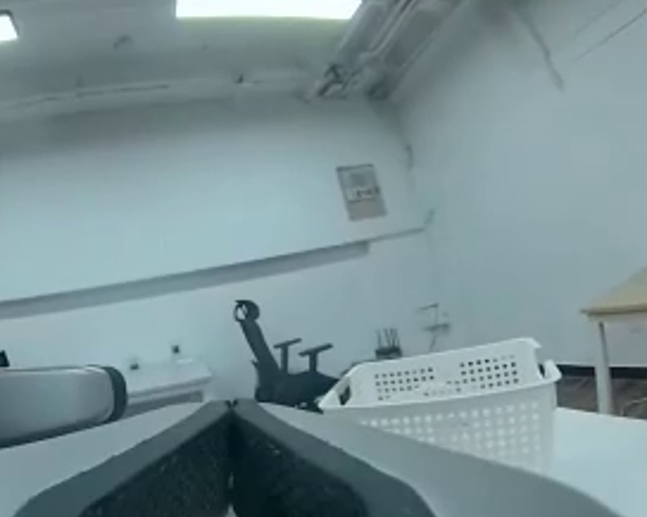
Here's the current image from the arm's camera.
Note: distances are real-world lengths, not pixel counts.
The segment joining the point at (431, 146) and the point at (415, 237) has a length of 0.9 metres.
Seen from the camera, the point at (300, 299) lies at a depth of 3.3 metres.
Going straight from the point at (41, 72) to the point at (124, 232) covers 1.6 metres.
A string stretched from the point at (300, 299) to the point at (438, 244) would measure 1.6 metres.
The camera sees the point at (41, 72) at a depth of 2.2 metres.
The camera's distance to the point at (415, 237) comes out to 3.9 metres.
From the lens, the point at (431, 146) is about 3.6 metres away.
